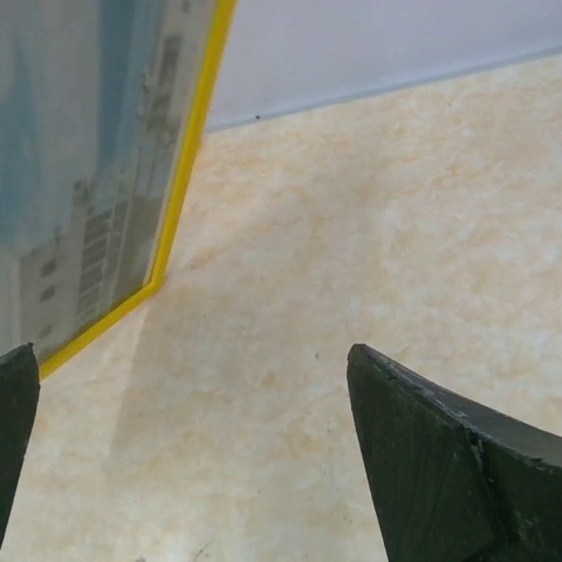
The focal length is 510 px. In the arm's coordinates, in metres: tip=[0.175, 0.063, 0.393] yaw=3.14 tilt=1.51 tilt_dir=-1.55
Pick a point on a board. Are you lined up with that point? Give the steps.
Board: at (7, 110)
Spot straight below the gripper: (381, 551)
Error right in the picture ~ -0.138 m
Error up in the picture ~ 0.213 m
Picture right, in the arm's axes = (cos(yaw), sin(yaw)) = (cos(3.14), sin(3.14)) = (-1.000, 0.002)
Picture up, in the arm's axes = (-sin(yaw), cos(yaw)) = (-0.002, -1.000)
Move = error right * picture right + error up * picture up = -0.138 * (-1.000, 0.002) + 0.213 * (-0.002, -1.000) = (0.138, -0.213) m
Target = tip + move = (0.175, 0.063) + (0.138, -0.213) = (0.313, -0.150) m
Distance to move = sqrt(0.138**2 + (-0.213)**2) = 0.254 m
Lined up (within 0.02 m)? 0.254 >= 0.02, so no
